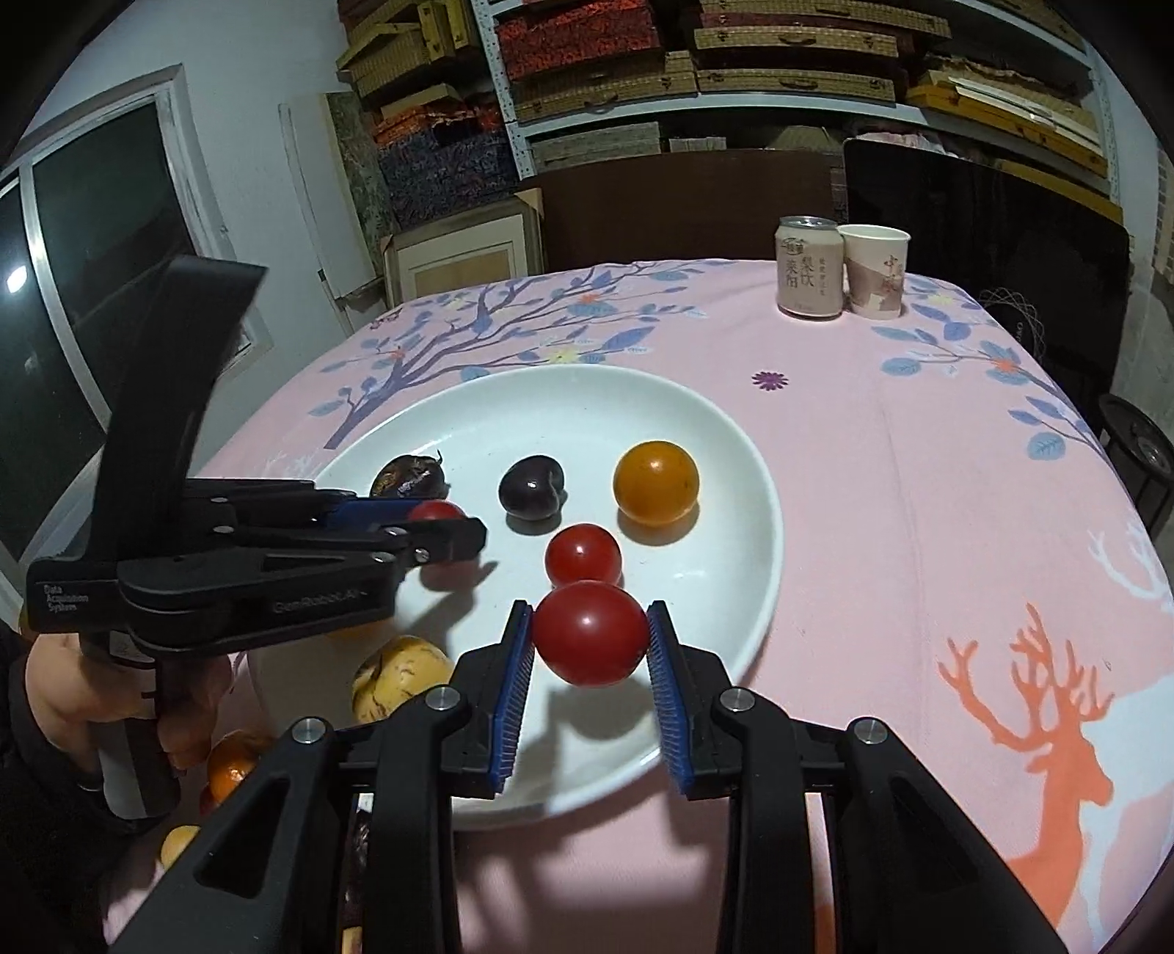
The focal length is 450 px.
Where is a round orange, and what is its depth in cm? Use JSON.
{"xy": [654, 485], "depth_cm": 18.6}
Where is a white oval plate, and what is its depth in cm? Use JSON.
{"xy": [585, 743], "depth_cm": 13.7}
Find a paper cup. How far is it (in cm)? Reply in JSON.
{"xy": [874, 249], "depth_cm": 29.3}
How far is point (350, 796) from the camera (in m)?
0.061
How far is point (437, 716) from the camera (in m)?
0.072
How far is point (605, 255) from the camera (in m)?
1.183
